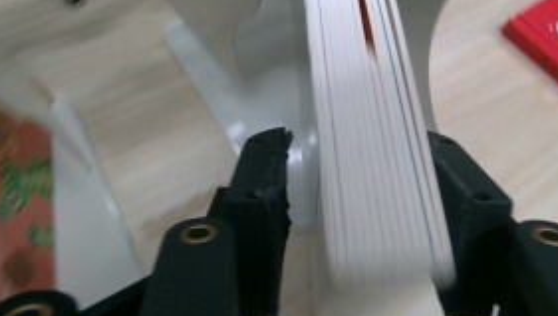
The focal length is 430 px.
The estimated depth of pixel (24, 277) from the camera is 16 cm.
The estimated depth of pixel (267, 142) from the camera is 10 cm.
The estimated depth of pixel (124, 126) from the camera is 21 cm.
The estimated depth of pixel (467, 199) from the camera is 7 cm.
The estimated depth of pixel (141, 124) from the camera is 21 cm.
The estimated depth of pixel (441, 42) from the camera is 23 cm.
